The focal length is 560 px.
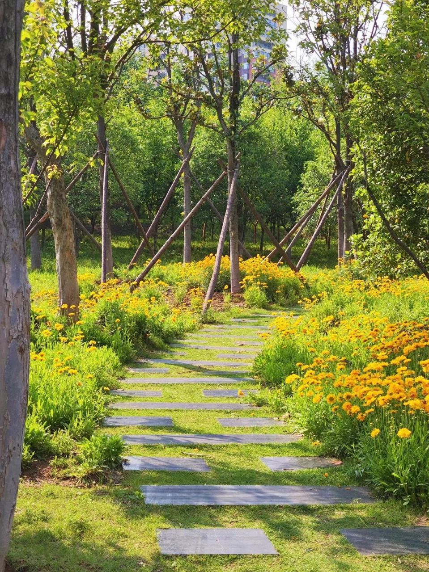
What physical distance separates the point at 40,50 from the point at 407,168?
4840 mm

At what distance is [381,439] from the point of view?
13.7 feet

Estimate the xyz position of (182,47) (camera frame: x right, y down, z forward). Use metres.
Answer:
(-1.62, -11.98, 28.14)

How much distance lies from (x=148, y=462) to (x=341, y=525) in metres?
1.58

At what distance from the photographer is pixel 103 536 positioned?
3219 millimetres

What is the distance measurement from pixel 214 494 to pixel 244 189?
26.7m

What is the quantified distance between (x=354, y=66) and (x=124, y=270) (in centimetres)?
799

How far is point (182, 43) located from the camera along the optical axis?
10289mm

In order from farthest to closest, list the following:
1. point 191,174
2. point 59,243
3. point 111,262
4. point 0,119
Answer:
1. point 191,174
2. point 111,262
3. point 59,243
4. point 0,119

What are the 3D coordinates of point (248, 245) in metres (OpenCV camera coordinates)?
(2.10, -2.53, 34.62)

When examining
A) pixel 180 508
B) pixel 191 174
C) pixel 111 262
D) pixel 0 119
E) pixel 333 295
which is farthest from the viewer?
pixel 191 174

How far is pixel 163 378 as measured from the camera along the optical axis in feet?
22.5

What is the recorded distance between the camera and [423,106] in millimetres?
6047

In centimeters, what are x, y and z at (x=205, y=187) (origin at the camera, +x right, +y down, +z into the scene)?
(-48, -506, 2886)

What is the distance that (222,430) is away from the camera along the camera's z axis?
5.19 metres

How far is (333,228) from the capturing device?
31953mm

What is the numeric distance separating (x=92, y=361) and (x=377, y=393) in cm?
341

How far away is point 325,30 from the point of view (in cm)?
1112

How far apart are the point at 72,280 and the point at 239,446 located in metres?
4.83

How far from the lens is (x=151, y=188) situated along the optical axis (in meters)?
31.7

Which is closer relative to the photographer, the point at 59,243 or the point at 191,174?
the point at 59,243

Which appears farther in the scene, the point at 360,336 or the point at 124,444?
the point at 360,336

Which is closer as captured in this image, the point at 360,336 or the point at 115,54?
the point at 360,336
